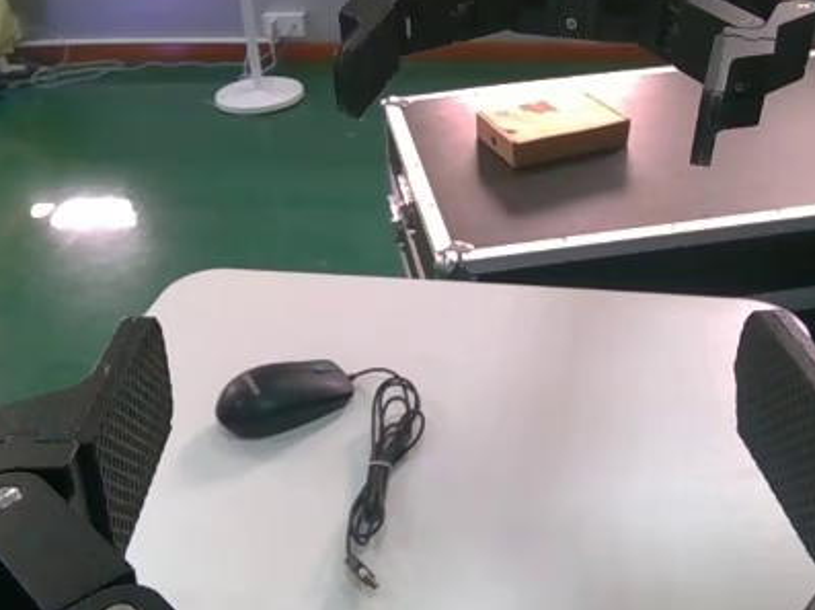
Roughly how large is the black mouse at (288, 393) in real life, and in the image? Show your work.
Actual size ≈ 10.7 cm
Endpoints: (217, 417), (348, 374)
Size in pixels = √((348 - 217)² + (417 - 374)²) = 138 px
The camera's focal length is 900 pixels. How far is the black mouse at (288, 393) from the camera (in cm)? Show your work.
Depth = focal length · actual size / size in pixels = 900 · 10.7 / 138 = 69.8 cm
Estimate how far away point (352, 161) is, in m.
3.255
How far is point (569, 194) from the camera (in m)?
1.561
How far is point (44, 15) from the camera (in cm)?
394.6
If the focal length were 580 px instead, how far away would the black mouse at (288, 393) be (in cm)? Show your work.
Depth = focal length · actual size / size in pixels = 580 · 10.7 / 138 = 45.0 cm
